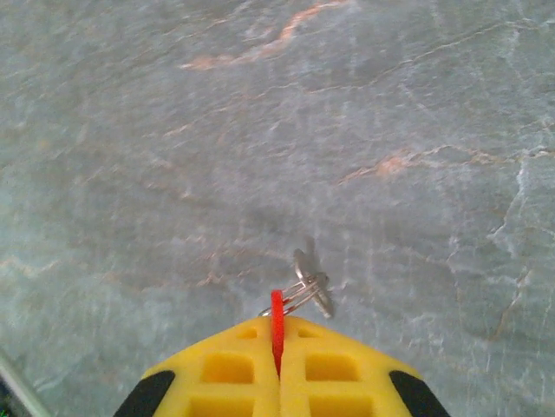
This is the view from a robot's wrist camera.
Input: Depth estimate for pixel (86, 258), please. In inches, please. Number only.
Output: 13.2
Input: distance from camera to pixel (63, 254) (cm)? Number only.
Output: 35.5
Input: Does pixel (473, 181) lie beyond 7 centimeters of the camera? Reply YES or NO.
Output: YES
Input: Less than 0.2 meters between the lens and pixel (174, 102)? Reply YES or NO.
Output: NO
